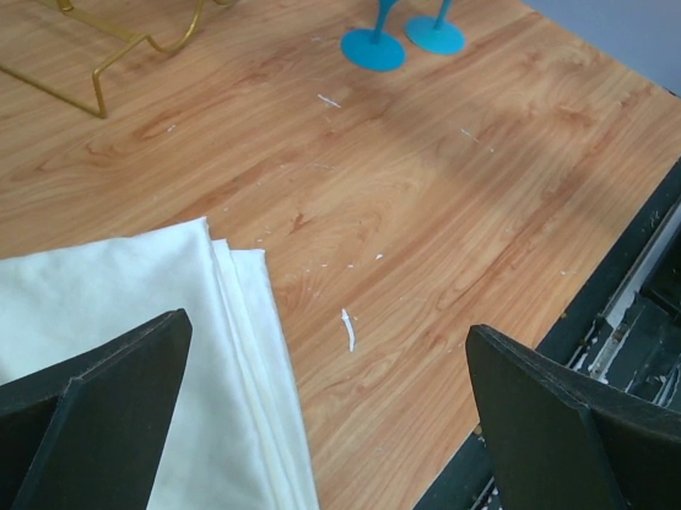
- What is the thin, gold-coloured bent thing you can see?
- It is a gold-coloured wire object, perhaps a rack or stand, only partly in view.
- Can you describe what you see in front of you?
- Between two dark gripper fingers is a wood-grain tabletop with a folded white cloth, a bent gold-coloured wire object, the round bases of two blue stemmed objects and some small white scraps.
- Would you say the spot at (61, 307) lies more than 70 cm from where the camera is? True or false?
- False
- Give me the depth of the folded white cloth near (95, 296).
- Approx. 31.2 cm
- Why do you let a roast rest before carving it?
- Resting helps the meat hold on to its juices when it is cut.
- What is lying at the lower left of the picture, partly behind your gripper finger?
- A folded white cloth.
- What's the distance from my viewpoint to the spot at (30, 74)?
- Approx. 43.1 cm
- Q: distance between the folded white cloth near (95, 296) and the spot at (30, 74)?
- Approx. 25.6 cm
